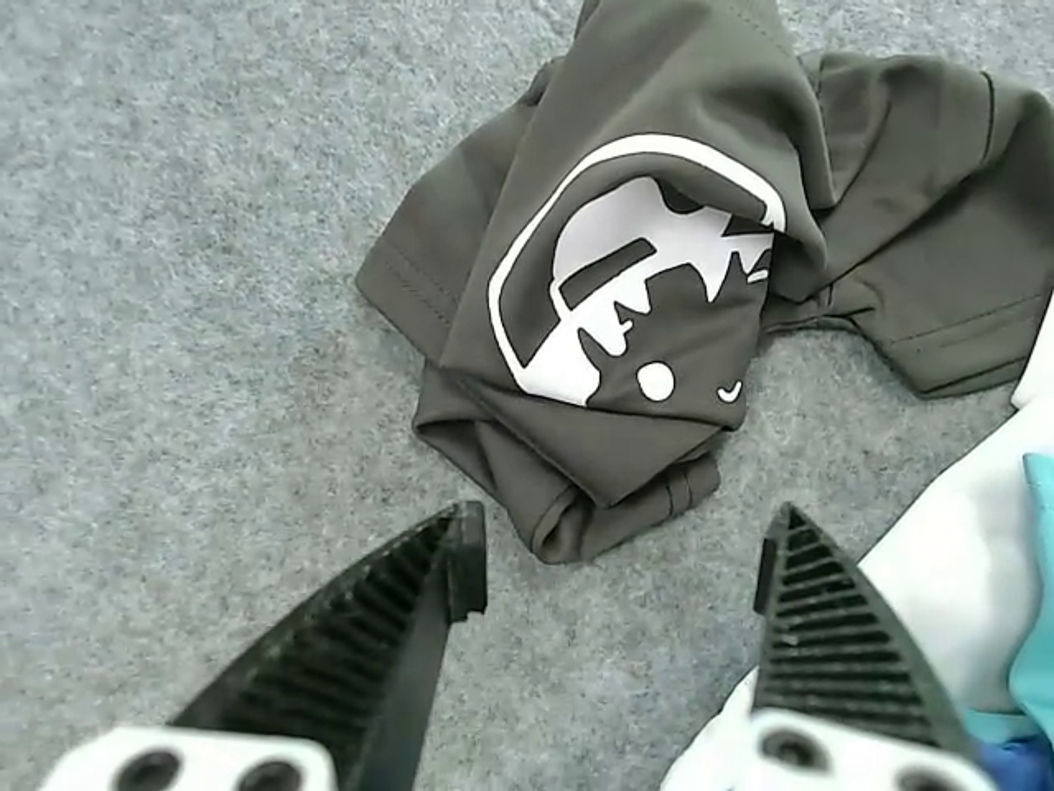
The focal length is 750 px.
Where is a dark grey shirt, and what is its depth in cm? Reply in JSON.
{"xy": [659, 282], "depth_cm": 20.5}
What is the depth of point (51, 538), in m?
0.22
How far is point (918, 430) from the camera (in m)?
0.24
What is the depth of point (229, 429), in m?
0.23
